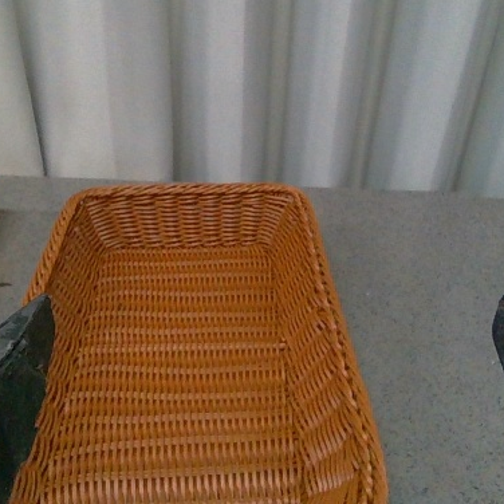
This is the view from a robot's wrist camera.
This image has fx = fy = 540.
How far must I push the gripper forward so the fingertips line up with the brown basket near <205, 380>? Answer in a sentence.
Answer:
For the fingertips to be even with the brown basket near <205, 380>, the arm must advance 204 millimeters.
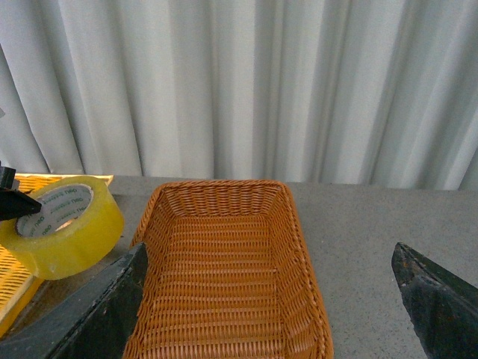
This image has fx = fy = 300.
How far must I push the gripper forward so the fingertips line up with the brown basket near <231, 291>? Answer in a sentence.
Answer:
For the fingertips to be even with the brown basket near <231, 291>, the arm must advance 201 millimeters.
